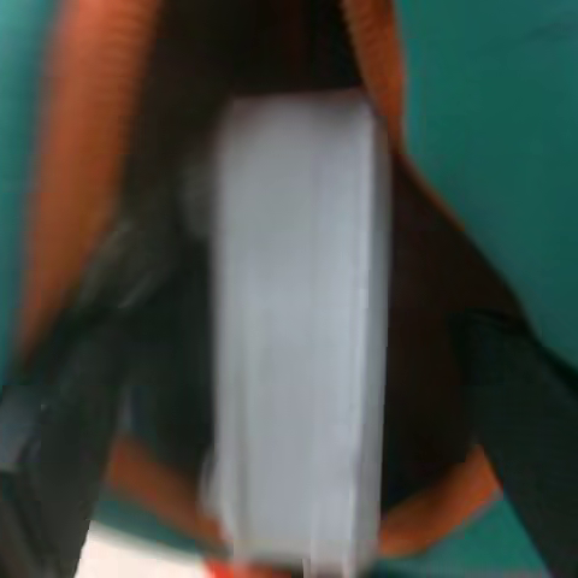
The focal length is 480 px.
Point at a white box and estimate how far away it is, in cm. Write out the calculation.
Position in the image: (293, 325)
Edge pixels: (215, 333), (386, 335)
Span in the image = sqrt((386 - 215)^2 + (335 - 333)^2) = 171 px
Actual span ≈ 3.0 cm
Depth = focal length * actual span / span in the image = 480 * 3.0 / 171 = 8.4 cm
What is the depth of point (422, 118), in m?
0.068
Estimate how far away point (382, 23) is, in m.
0.064
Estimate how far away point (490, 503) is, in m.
0.089
